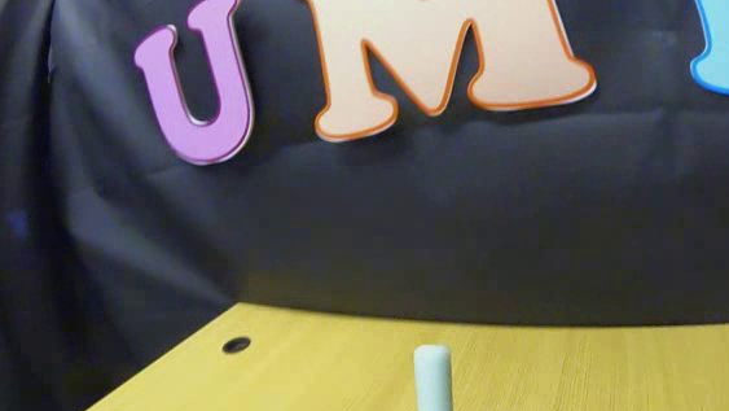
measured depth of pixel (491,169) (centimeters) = 49.6
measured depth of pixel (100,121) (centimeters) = 66.3
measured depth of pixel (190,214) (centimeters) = 69.9
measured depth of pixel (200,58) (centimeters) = 59.9
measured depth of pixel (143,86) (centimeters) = 63.4
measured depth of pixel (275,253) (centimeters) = 69.1
